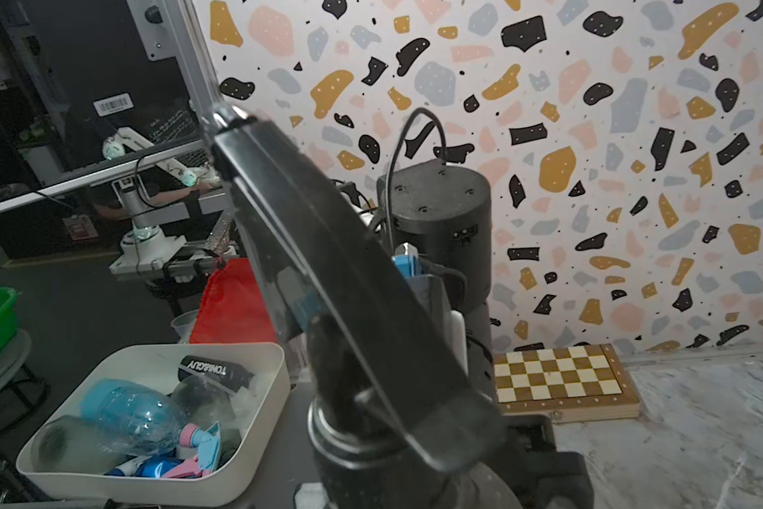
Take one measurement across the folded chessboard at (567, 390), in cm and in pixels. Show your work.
Physical span ≈ 11.7 cm
Edge pixels: (565, 348), (570, 422)
Span in pixels = sqrt((570 - 565)^2 + (422 - 348)^2) = 74 px
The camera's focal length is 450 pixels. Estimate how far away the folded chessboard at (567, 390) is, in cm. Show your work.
Distance from the camera = focal length * physical span / span in pixels = 450 * 11.7 / 74 = 71.1 cm
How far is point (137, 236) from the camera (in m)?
1.21
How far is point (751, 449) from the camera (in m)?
0.59
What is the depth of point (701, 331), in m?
0.79
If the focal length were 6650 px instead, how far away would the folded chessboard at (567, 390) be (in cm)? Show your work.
Distance from the camera = focal length * physical span / span in pixels = 6650 * 11.7 / 74 = 1051.4 cm
